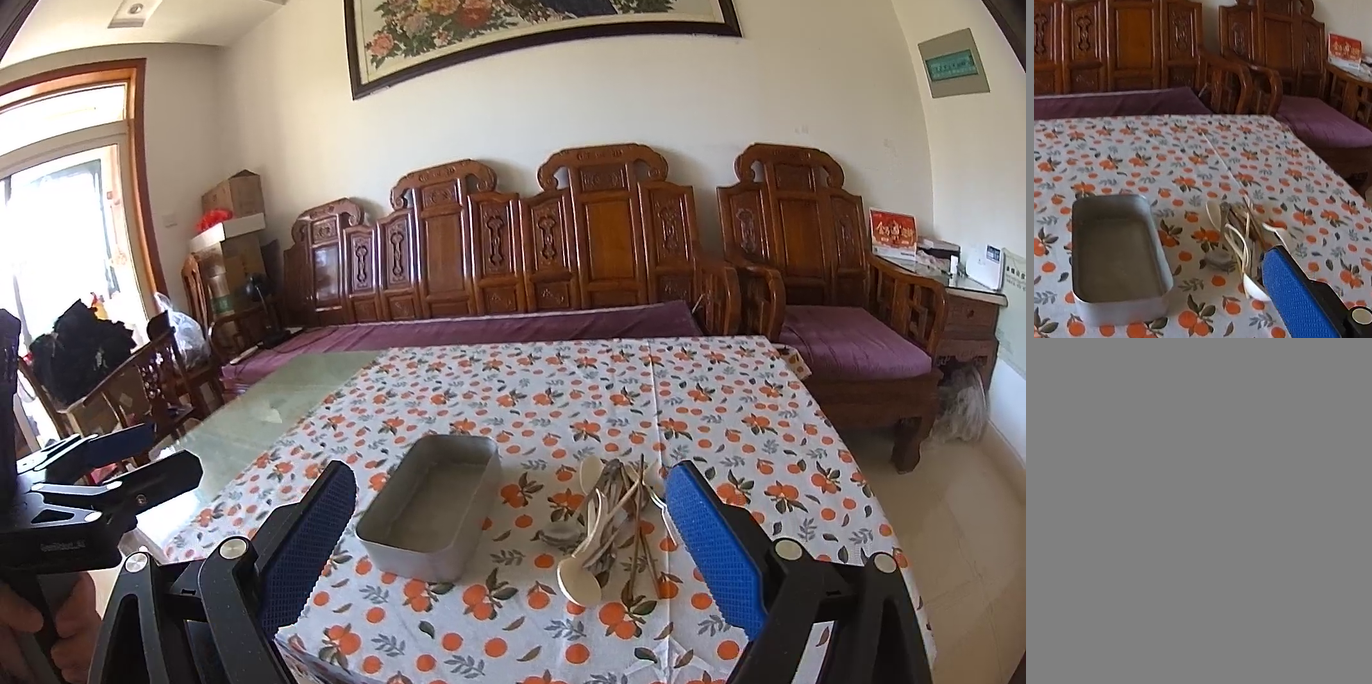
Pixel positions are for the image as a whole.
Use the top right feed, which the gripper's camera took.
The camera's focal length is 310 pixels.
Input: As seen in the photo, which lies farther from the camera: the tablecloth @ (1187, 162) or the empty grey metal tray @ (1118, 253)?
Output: the tablecloth
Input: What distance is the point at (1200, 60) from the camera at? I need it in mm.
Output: 1510 mm
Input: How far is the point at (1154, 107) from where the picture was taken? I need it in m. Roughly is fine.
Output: 1.30 m
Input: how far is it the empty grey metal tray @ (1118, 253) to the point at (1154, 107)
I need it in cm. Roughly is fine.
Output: 94 cm
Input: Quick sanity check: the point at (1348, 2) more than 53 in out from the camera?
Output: yes
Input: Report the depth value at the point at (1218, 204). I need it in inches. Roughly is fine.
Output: 23 in
